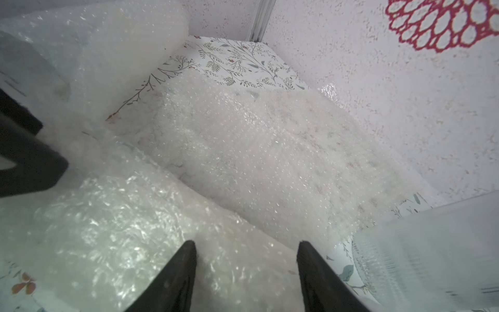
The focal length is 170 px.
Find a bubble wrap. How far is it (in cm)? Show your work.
Pixel: (271, 152)
Endpoints: (169, 79), (371, 222)
Apparent size = sqrt((371 - 169)^2 + (222 - 79)^2) = 247 px
True size: about 40.2 cm
Depth = focal length * true size / apparent size = 170 * 40.2 / 247 = 27.7 cm
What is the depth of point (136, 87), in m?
0.271
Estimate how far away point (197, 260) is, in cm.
10.1
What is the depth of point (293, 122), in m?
0.360
